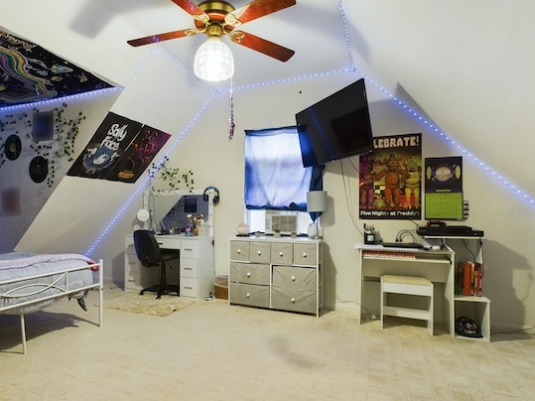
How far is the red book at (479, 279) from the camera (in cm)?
330.7
